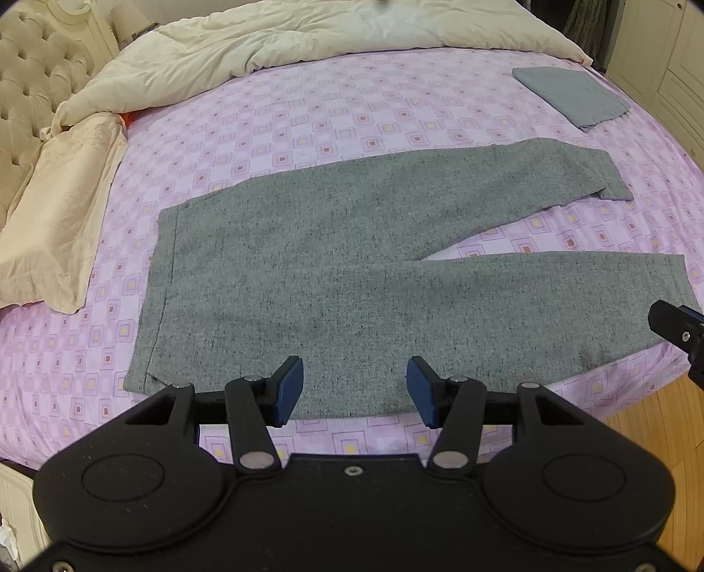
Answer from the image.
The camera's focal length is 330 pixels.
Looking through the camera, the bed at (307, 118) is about 21 inches away.
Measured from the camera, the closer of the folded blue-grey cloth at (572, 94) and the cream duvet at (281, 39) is the folded blue-grey cloth.
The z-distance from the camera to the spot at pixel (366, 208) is 17 inches.
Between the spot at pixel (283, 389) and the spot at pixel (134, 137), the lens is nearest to the spot at pixel (283, 389).
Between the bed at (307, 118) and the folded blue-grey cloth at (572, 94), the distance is 23 inches.
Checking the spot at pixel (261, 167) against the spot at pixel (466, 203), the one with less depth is the spot at pixel (466, 203).
